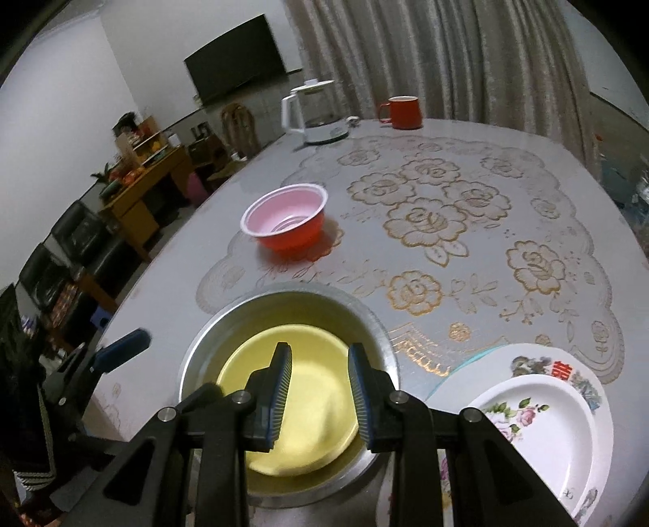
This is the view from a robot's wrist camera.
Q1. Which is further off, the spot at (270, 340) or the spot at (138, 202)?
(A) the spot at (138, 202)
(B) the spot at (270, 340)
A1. (A)

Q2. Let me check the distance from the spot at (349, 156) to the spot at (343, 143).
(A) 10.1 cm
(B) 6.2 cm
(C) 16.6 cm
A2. (A)

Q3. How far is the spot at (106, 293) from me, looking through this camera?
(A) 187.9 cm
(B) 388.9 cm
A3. (A)

